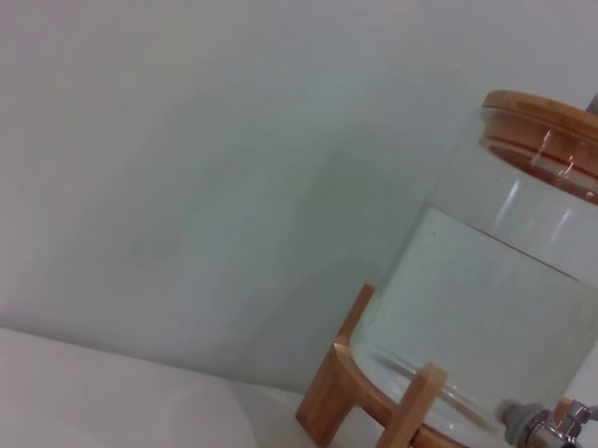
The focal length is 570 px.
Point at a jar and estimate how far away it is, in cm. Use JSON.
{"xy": [495, 309], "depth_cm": 36.4}
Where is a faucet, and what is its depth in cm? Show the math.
Position in the image: (551, 432)
Endpoints: (504, 423), (585, 423)
Size in the image = 585 − 504 = 81 px
Actual size ≈ 4.8 cm
Depth = focal length × actual size ÷ size in the image = 570 × 4.8 ÷ 81 = 33.8 cm
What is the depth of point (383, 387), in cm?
38.0
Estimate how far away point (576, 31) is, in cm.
53.6
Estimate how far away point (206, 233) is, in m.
0.48
